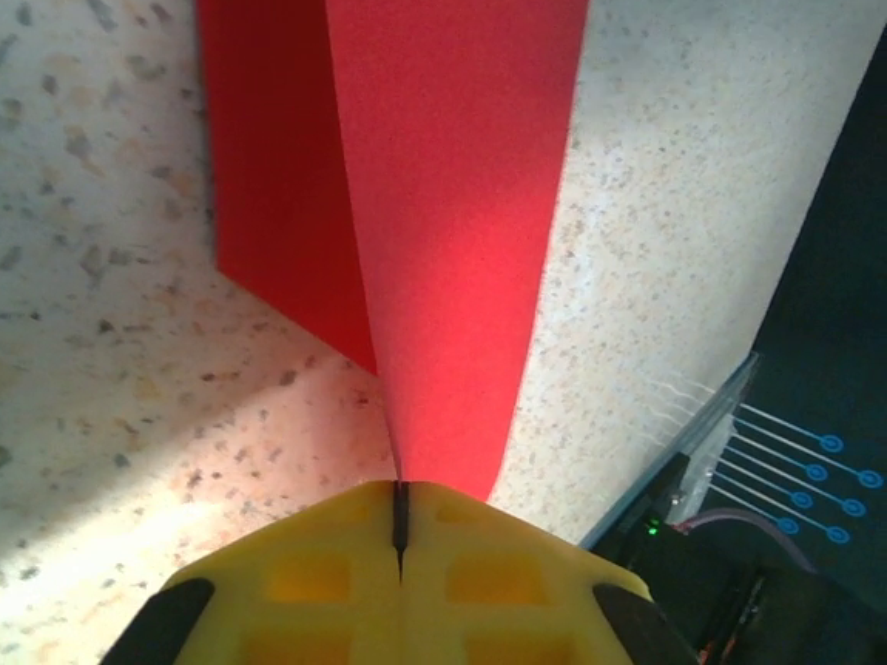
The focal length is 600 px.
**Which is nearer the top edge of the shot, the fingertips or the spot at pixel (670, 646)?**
the fingertips

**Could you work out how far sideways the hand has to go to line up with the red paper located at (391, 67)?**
0.2 centimetres left

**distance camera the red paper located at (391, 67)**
about 9.4 centimetres

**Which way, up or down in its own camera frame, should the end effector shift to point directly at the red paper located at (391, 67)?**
up

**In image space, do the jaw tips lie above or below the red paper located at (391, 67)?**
below

